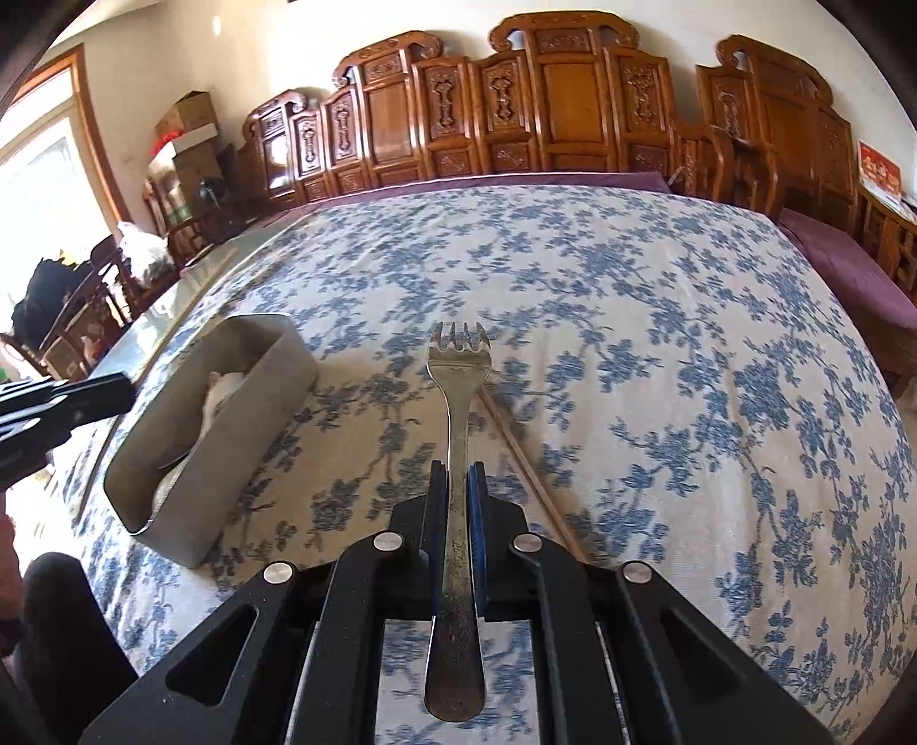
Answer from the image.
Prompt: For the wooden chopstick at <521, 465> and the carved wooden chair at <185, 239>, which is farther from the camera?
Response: the carved wooden chair

